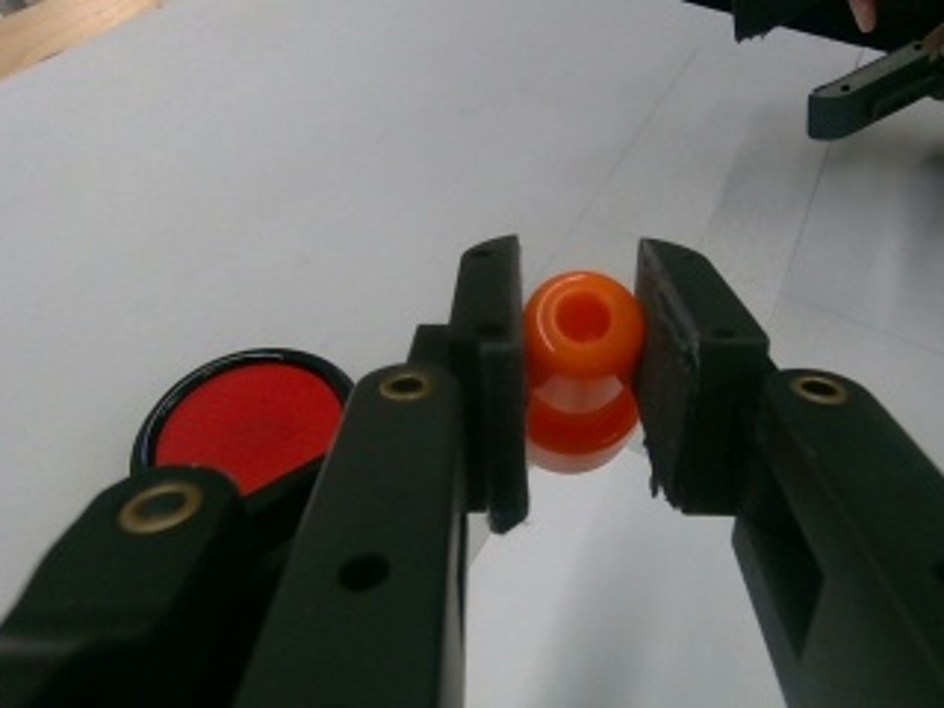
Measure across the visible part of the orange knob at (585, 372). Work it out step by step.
Physical span ≈ 3.5 cm
Edges: (585, 272), (585, 470)
Span in the image = 470 − 272 = 198 px
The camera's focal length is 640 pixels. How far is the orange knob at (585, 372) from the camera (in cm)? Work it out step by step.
Distance from the camera = focal length × physical span ÷ span in the image = 640 × 3.5 ÷ 198 = 11.3 cm
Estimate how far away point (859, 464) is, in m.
0.064
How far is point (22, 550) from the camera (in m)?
0.180
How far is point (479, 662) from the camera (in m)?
0.171
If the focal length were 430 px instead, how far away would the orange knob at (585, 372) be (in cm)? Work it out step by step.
Distance from the camera = focal length × physical span ÷ span in the image = 430 × 3.5 ÷ 198 = 7.6 cm
